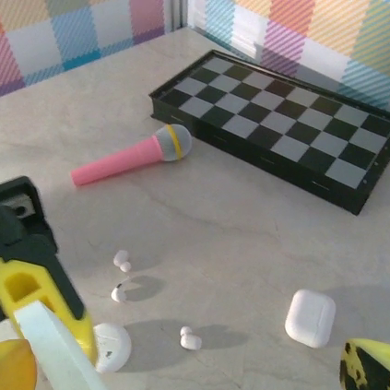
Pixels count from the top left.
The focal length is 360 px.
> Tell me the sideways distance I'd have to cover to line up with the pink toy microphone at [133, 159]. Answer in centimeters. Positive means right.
-7.2
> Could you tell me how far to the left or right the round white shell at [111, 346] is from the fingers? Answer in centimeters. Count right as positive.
-7.2
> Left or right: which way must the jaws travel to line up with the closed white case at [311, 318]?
right
